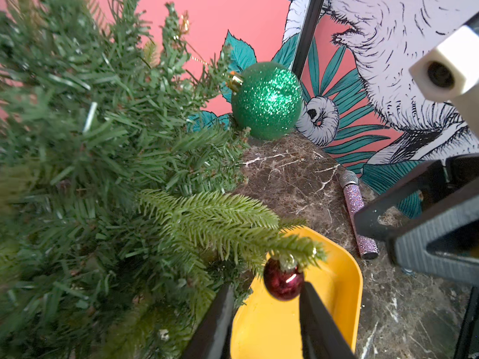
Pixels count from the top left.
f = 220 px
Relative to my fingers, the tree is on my left.
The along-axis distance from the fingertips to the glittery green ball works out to 0.10 m.
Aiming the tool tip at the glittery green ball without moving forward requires 0.00 m right and 0.06 m up.
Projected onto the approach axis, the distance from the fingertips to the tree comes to 0.06 m.
